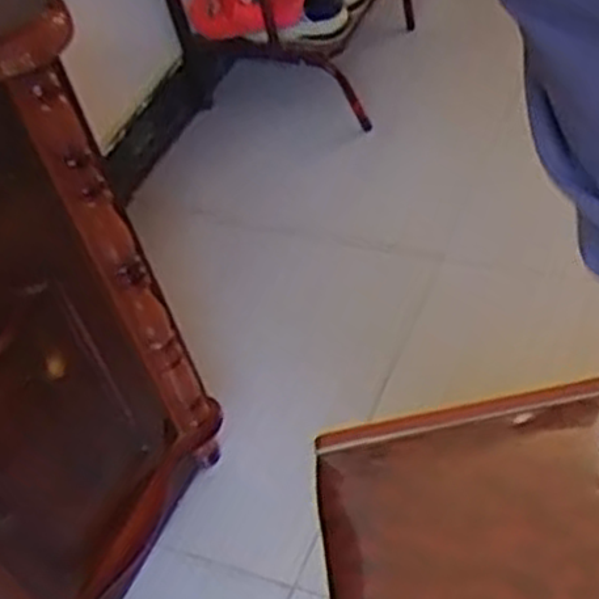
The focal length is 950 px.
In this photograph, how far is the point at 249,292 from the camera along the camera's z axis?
1.797 m

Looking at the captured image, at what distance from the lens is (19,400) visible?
37.37 inches

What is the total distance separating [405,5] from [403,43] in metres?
0.082

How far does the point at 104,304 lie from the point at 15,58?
1.032 feet

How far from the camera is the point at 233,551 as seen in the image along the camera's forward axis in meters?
1.295

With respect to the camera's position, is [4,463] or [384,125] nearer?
[4,463]

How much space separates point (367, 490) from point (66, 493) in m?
0.384

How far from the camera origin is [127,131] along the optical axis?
1722mm

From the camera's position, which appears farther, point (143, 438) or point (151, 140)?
point (151, 140)

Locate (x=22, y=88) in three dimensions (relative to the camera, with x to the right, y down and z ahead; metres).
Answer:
(-0.245, -0.188, 0.879)

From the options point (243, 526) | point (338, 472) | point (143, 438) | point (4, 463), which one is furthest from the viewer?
point (243, 526)

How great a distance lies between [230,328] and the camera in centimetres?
172.8

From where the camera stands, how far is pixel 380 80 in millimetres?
1923

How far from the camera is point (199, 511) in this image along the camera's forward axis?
129.4cm

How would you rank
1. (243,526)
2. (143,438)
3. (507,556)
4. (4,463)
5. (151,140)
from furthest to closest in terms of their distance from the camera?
(151,140) > (243,526) > (143,438) > (4,463) > (507,556)

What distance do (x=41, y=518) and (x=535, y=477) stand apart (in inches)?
20.63

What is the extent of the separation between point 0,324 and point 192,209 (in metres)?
0.895

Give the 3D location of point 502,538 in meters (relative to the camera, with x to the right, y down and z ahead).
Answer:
(0.162, 0.191, 0.747)

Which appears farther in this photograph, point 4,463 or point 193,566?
point 193,566

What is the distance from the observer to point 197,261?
1.742 m

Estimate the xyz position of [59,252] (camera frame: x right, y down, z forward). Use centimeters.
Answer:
(-23.6, -4.6, 97.0)

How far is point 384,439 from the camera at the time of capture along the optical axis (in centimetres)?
85.8

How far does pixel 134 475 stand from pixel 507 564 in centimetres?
55.4
